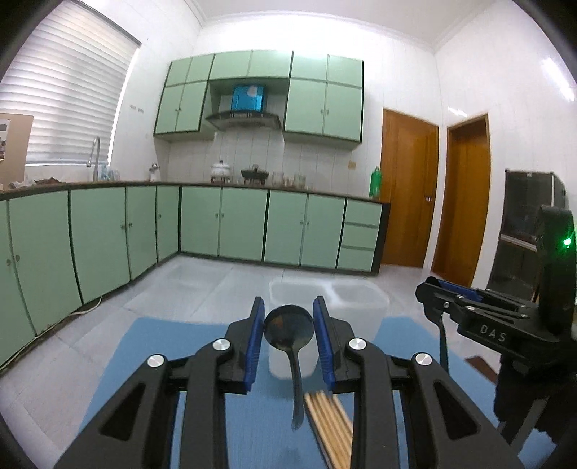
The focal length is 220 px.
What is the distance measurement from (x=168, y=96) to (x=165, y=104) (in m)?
0.108

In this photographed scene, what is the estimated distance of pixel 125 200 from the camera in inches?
47.70

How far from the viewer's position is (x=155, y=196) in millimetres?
1624

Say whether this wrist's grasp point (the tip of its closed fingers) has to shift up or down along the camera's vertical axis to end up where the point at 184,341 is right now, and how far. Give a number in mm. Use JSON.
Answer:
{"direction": "down", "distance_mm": 122}

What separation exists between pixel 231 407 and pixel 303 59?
2.681m

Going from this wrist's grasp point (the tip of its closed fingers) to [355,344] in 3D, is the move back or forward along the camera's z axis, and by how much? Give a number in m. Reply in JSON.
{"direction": "back", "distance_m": 0.052}

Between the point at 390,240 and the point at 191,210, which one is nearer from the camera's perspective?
the point at 191,210

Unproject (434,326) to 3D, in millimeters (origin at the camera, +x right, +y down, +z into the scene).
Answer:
(1047, 586, 1261)

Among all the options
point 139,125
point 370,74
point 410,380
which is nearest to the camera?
point 410,380

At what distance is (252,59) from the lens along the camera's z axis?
69.62 inches

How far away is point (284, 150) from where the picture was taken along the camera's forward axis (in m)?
2.431

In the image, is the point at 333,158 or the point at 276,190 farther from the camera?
the point at 333,158

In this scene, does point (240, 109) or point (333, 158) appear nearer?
point (240, 109)

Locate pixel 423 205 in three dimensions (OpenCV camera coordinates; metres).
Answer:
(1.789, -0.526, 2.505)

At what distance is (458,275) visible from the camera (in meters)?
2.101

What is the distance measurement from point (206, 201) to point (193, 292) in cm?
98.9

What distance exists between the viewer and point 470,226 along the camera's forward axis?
1.937m

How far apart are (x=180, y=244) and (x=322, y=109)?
2.044 m

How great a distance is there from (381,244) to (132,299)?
7.281 feet

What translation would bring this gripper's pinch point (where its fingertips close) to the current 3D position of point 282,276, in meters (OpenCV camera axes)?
(-0.051, 0.252, 1.882)

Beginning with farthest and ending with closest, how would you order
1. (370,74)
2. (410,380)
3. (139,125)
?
(370,74)
(139,125)
(410,380)

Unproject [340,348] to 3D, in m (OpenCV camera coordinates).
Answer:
(0.021, 0.042, 0.081)

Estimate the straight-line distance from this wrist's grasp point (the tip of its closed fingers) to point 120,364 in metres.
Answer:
0.290

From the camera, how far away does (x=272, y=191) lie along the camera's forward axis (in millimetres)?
2028

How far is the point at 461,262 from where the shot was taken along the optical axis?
206.5 cm

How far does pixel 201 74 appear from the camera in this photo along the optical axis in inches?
71.67

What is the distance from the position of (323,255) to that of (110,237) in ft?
6.051
